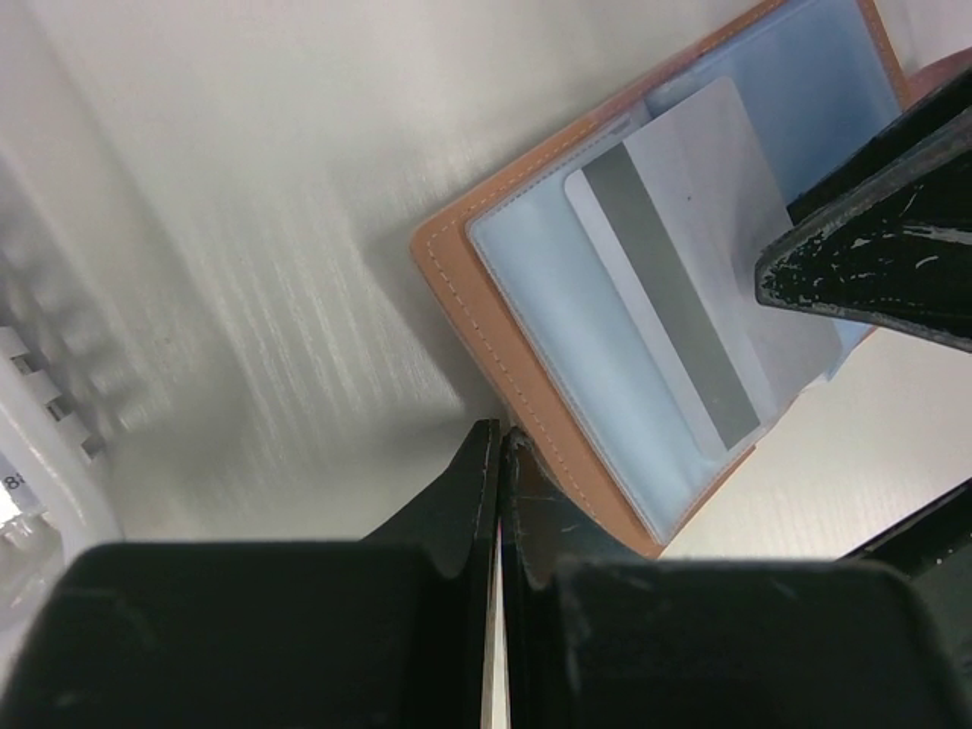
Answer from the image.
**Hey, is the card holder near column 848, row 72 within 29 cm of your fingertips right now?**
Yes

